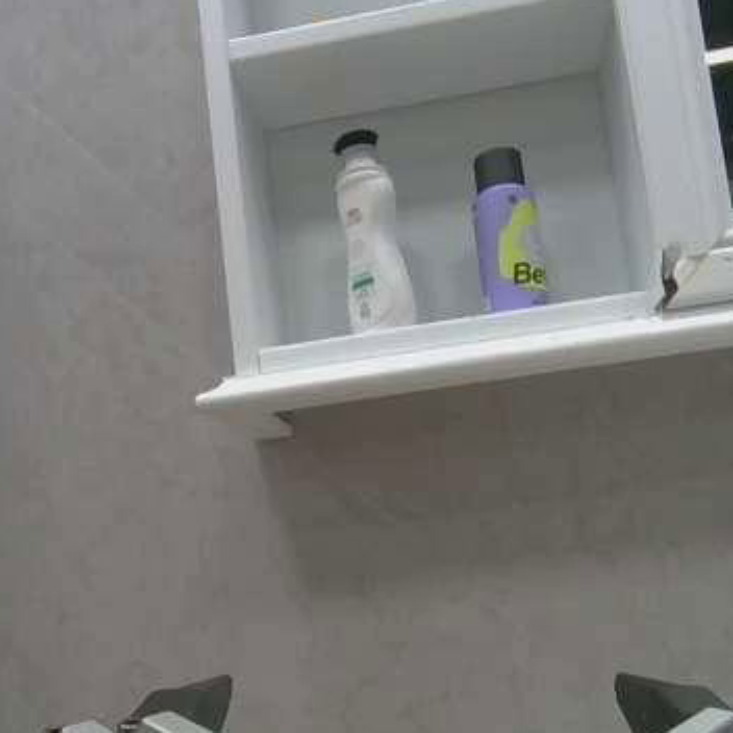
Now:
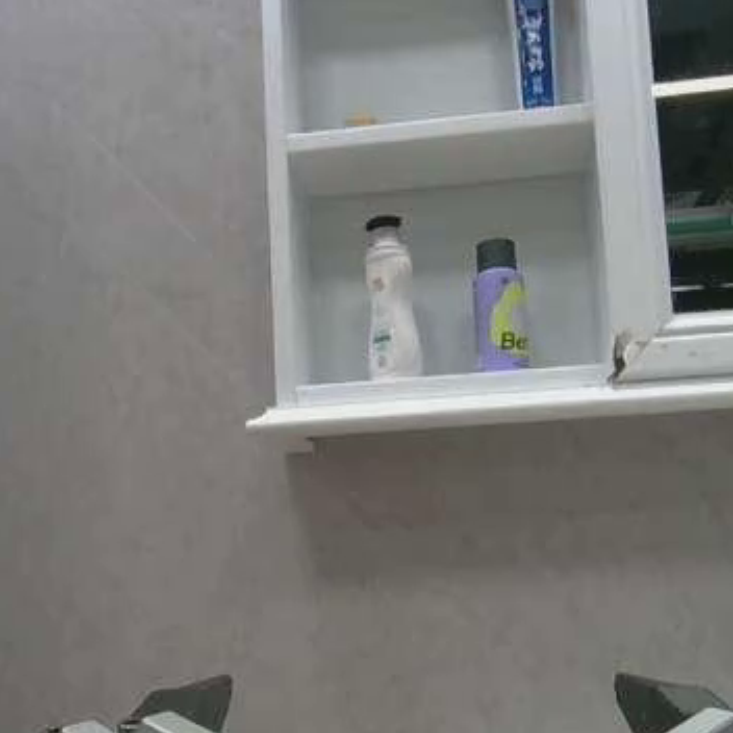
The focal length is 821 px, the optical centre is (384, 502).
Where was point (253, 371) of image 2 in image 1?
[209, 343]
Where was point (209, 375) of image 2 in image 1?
[159, 353]
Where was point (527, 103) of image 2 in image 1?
out of view
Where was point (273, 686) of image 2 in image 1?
[260, 725]
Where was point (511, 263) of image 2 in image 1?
[518, 179]
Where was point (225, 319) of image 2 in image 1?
[175, 284]
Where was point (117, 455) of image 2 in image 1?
[55, 456]
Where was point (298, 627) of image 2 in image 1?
[286, 652]
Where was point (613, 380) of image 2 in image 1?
[662, 307]
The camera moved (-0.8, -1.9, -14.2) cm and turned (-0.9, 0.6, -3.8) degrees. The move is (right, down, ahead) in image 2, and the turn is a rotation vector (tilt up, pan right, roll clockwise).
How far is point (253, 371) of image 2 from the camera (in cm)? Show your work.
In image 1: (209, 343)
Lens distortion: small
With the camera's turn undone = (209, 343) rotated by (0.9, -0.6, 3.8) degrees = (211, 318)
Disparity in y = 318 - 371 = -53 px
Pixels from centre = 318 - 502 = -184 px
Depth = (focal length * move down - pixels from centre * move ahead) / disparity = (821 * (-1.9) - (-184) * (-14.2)) / (-53) = (-1559.9 - 2612.8) / (-53) = -4172.7 / (-53) = 78.7 cm
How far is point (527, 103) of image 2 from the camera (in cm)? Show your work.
In image 1: out of view, so can't triangulate
Depth by eye ≈ 70.0 cm
